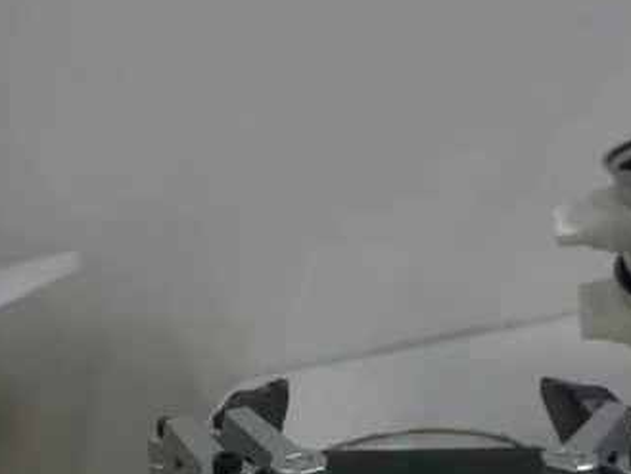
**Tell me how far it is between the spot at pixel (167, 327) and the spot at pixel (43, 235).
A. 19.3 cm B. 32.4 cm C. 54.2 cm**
A. 19.3 cm

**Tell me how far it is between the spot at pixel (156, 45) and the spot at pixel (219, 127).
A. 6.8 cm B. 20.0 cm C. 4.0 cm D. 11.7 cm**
D. 11.7 cm

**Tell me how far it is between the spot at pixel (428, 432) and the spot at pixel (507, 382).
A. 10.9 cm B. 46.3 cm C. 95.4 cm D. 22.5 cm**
A. 10.9 cm

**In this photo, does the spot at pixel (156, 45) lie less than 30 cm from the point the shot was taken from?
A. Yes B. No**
B. No

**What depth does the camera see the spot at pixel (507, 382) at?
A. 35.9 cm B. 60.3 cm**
B. 60.3 cm

